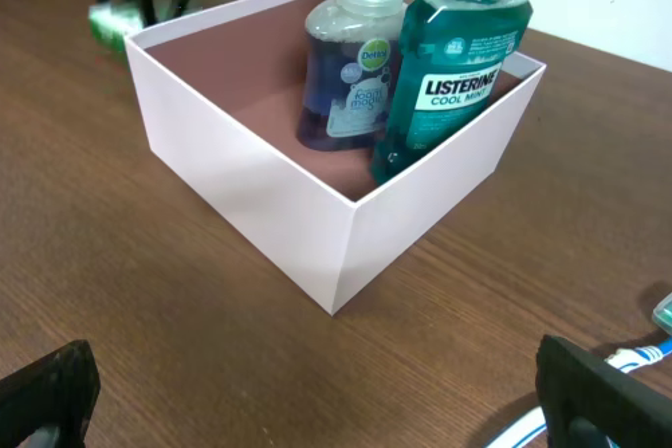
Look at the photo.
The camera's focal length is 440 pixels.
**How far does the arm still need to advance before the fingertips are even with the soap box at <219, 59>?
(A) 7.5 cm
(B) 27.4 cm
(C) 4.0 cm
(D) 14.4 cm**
B

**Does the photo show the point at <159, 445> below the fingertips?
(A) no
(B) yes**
B

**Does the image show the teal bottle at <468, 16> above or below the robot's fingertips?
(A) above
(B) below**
A

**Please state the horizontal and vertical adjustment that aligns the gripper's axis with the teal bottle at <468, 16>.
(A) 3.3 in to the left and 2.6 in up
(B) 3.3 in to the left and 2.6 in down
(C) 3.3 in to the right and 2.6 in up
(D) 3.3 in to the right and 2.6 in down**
C

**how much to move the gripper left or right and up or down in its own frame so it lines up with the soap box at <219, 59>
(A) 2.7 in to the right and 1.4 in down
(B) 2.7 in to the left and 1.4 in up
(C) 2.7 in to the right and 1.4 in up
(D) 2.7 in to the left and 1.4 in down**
B

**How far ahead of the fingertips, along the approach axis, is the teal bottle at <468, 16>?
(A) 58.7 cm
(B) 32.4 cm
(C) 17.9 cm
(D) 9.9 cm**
C

